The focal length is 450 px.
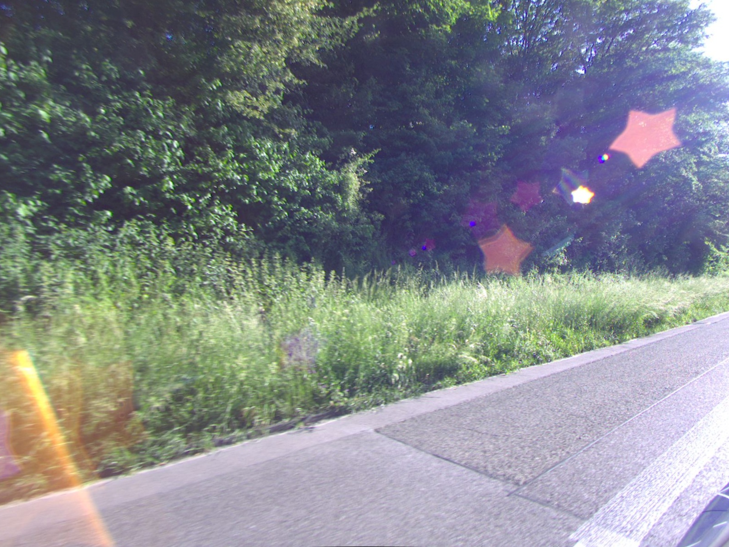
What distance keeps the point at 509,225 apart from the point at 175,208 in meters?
10.7

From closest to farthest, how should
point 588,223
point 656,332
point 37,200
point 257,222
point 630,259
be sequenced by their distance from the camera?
point 37,200, point 257,222, point 656,332, point 588,223, point 630,259

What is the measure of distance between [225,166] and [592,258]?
17.3m

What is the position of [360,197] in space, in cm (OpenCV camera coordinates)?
(-11, -185, 1141)

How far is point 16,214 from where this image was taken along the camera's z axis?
6319 mm

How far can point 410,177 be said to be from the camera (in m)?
12.5

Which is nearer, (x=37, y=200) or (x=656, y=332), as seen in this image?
(x=37, y=200)

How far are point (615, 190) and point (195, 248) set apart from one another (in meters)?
21.1

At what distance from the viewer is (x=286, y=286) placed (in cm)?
756

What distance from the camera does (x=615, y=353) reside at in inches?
340

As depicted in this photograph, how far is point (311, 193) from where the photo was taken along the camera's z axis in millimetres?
10036

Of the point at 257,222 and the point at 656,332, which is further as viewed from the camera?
the point at 656,332

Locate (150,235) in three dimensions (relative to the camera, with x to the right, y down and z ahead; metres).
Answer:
(-3.62, -0.61, 7.67)

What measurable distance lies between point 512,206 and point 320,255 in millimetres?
7857

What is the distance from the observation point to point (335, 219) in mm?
10365

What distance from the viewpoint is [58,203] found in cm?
714

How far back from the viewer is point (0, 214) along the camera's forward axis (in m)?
6.09

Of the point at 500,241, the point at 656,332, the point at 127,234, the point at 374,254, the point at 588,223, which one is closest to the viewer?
the point at 127,234

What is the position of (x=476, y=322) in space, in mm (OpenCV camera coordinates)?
(1897, 795, 7649)

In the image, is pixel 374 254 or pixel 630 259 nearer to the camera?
pixel 374 254

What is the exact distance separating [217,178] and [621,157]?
70.8ft

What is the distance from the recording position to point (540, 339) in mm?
8464

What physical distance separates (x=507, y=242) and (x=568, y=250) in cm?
624
